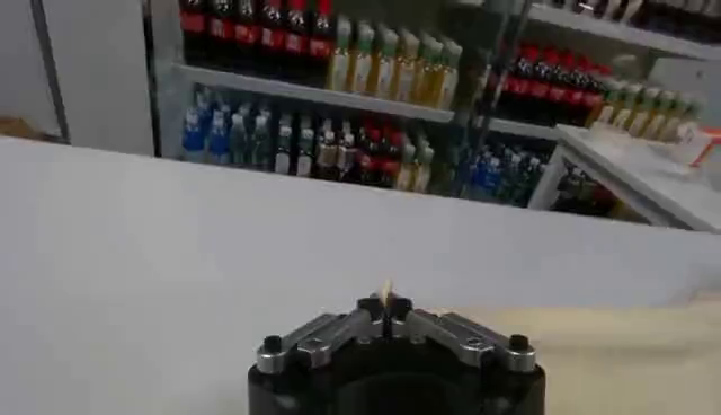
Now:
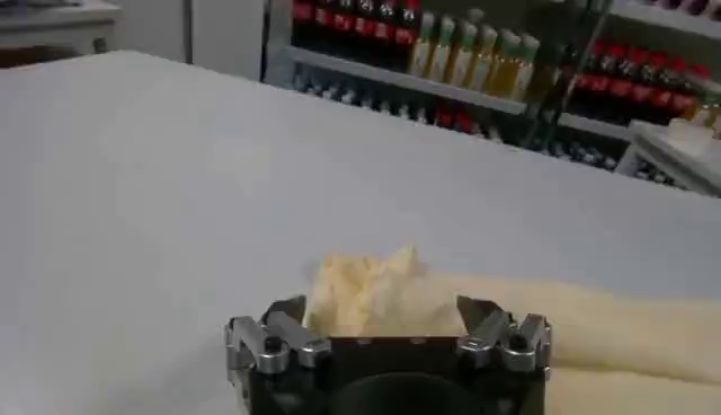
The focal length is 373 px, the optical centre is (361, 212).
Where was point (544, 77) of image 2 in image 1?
[468, 82]
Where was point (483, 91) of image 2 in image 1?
[410, 102]
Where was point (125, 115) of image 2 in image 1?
out of view
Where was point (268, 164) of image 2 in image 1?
[181, 343]
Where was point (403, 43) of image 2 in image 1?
[320, 55]
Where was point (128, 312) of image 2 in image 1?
out of view
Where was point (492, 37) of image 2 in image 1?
[415, 45]
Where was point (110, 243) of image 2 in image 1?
out of view
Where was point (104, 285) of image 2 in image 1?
out of view
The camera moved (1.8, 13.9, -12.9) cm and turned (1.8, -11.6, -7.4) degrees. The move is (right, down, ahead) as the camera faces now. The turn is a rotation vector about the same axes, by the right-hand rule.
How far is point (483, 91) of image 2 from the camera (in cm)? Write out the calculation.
Match in image 1: (410, 102)
Lens distortion: small
With the camera's turn undone = (410, 102) rotated by (-1.8, 11.6, 7.4) degrees = (503, 122)
Parallax in y = 122 - 91 = 31 px
Pixels from centre = 122 - 212 = -90 px
Depth = (focal length × move down - pixels from centre × move ahead) / parallax = (373 × 13.9 - (-90) × (-12.9)) / 31 = (5184.7 - 1161) / 31 = 4023.7 / 31 = 129.8 cm
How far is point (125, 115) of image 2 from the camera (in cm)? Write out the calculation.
Match in image 1: out of view, so can't triangulate
Depth by eye ≈ 43.2 cm
